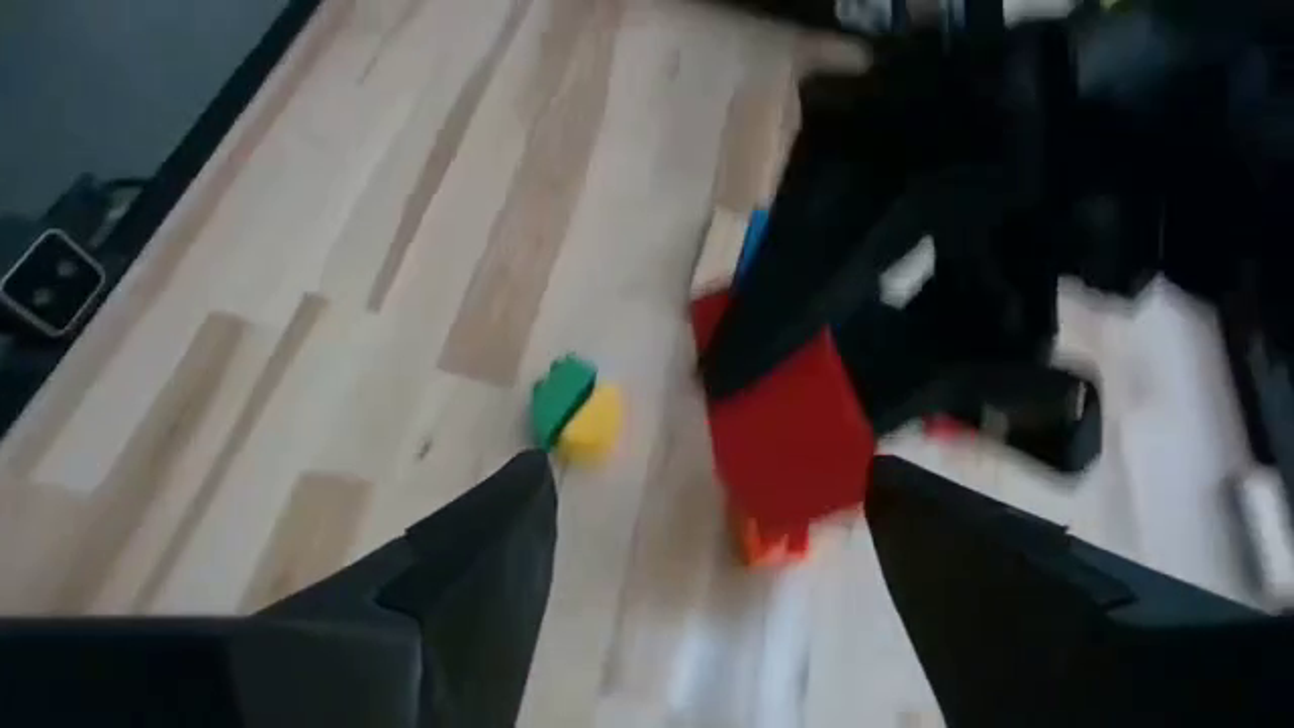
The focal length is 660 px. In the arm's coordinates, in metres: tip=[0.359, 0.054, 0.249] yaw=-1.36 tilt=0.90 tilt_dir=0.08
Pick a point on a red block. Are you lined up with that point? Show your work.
Red block: pixel (793, 441)
Going straight down, the gripper lands at: (598, 663)
Offset right in the picture ≈ 0.020 m
Offset up in the picture ≈ 0.016 m
Picture right, in the arm's axes = (cos(yaw), sin(yaw)) = (cos(-1.36), sin(-1.36)) = (0.209, -0.978)
Picture up, in the arm's axes = (-sin(yaw), cos(yaw)) = (0.978, 0.209)
Move = offset right * picture right + offset up * picture up = 0.020 * (0.209, -0.978) + 0.016 * (0.978, 0.209) = (0.020, -0.016) m
New position = tip + move = (0.359, 0.054) + (0.020, -0.016) = (0.379, 0.038) m
Distance to move = sqrt(0.020^2 + (-0.016)^2) = 0.026 m
Lined up (within 0.02 m)? 0.026 >= 0.02, so no
